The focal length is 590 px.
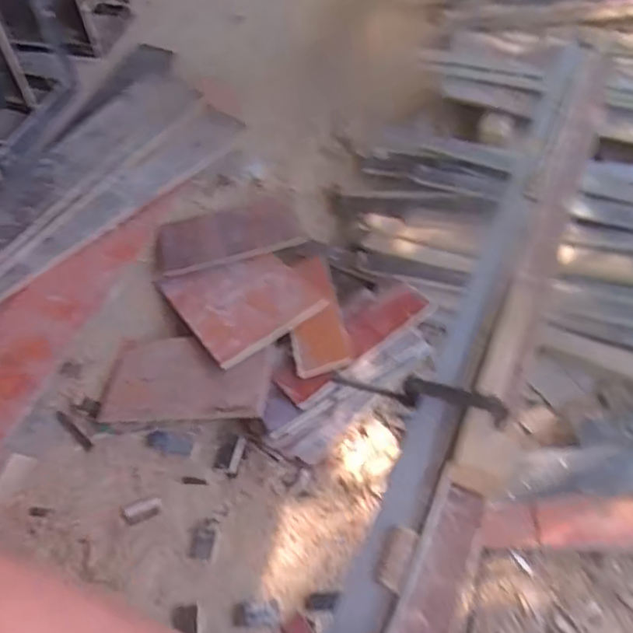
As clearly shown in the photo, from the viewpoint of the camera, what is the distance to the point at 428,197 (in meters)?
1.927

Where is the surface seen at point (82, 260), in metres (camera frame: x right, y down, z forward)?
(-0.771, -0.185, 1.938)

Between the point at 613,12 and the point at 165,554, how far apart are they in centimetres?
255.1

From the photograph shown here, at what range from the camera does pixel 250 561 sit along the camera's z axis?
4.558ft

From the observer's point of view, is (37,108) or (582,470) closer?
(582,470)

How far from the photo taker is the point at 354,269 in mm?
1794

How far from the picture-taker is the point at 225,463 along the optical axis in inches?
60.16

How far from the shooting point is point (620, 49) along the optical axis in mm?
2206

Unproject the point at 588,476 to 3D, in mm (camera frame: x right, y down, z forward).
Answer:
(598, 352, 1297)

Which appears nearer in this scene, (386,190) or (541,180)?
(541,180)

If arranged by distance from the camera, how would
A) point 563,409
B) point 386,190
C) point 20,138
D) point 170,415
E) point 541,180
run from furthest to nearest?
point 20,138 → point 386,190 → point 170,415 → point 563,409 → point 541,180

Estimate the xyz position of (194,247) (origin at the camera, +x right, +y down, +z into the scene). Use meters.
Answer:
(-0.407, -0.228, 1.957)

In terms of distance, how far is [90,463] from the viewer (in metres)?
1.578

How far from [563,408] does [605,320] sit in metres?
0.313

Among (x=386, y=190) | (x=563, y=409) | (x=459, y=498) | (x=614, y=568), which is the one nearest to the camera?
(x=459, y=498)

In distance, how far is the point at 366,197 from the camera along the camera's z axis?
79.69 inches

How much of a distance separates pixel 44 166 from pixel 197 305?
88.9 centimetres

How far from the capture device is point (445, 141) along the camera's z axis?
2005 mm

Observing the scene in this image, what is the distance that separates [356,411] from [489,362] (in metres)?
0.797

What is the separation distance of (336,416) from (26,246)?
3.931ft

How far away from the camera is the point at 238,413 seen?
1523 mm

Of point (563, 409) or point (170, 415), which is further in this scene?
point (170, 415)

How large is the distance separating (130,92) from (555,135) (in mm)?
1911
